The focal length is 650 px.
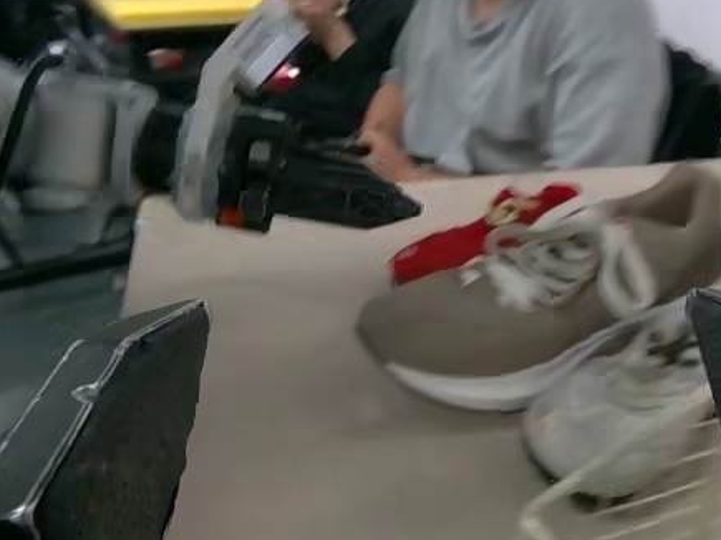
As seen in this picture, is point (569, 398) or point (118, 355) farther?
point (569, 398)

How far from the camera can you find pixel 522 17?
32.79 inches

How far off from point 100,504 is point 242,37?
0.960ft

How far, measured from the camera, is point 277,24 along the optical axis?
32.4 cm

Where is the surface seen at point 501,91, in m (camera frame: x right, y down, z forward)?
(0.188, -0.238, 0.850)

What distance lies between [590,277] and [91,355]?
1.001 ft

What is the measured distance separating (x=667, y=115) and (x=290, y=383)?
654 millimetres

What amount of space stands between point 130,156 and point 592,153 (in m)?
0.580

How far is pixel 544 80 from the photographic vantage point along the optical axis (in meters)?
0.825

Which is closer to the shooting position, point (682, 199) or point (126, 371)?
point (126, 371)

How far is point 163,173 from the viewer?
372mm

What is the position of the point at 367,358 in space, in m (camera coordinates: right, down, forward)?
(0.004, 0.054, 0.396)

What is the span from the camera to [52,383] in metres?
0.071

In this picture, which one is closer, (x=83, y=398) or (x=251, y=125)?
(x=83, y=398)

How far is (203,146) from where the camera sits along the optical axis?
32.9 cm

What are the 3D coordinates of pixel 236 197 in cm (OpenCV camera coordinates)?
(-6.6, -3.8, 34.7)

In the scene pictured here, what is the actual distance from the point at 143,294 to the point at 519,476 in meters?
0.273

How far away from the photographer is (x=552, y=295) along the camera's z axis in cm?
34.0

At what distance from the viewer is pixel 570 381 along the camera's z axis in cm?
32.8

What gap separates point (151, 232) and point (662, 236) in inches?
15.29

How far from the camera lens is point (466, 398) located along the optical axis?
35.4 cm
